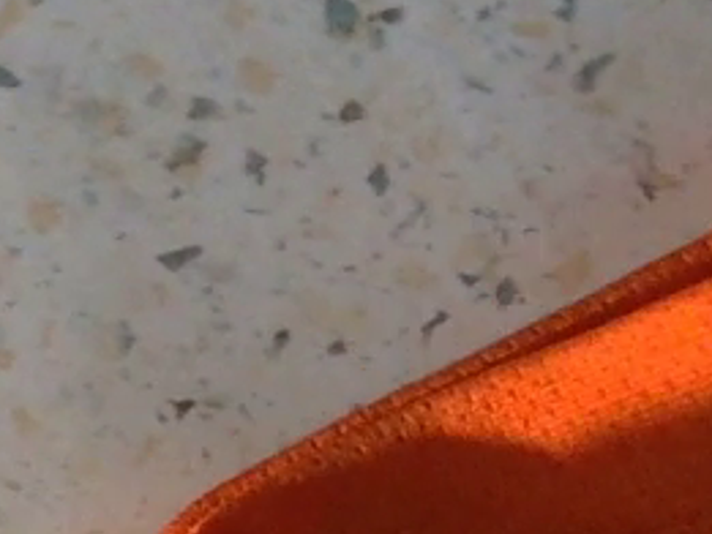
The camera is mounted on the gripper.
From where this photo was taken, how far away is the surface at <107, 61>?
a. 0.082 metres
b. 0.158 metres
a. 0.082 metres
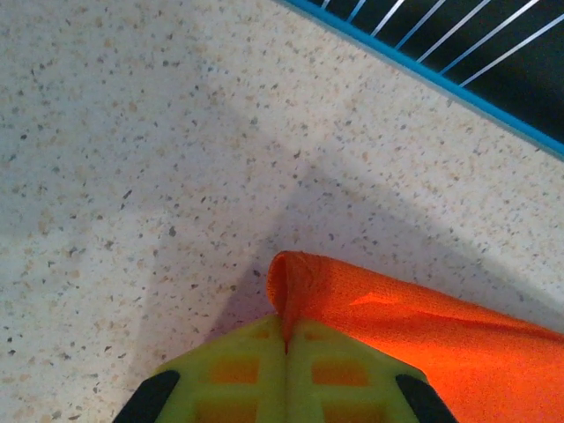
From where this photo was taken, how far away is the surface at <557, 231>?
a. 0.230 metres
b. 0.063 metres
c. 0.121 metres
a. 0.230 metres
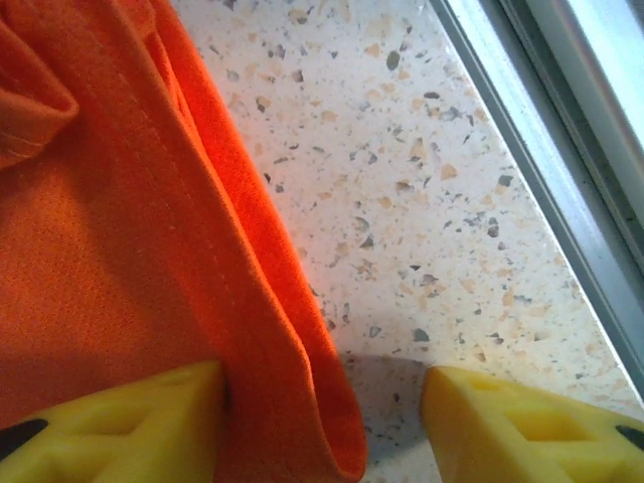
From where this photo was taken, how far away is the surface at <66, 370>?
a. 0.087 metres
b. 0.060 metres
a. 0.087 metres
